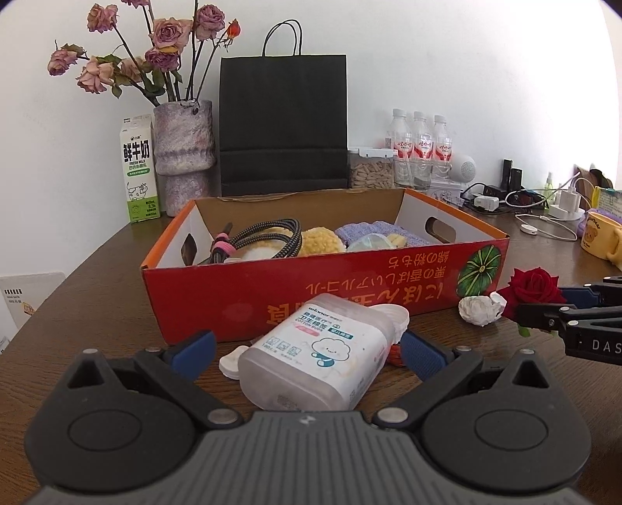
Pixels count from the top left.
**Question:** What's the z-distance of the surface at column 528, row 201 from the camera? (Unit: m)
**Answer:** Around 0.687 metres

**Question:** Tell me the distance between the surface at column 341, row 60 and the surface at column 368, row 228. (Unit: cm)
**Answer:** Around 37.5 centimetres

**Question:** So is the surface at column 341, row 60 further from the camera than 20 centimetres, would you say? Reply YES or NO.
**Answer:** YES

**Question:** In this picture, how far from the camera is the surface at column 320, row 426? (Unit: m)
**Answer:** Around 0.055 metres

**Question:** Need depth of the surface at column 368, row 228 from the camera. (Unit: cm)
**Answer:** Around 34.0 centimetres

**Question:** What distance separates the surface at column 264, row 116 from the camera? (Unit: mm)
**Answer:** Around 506 millimetres

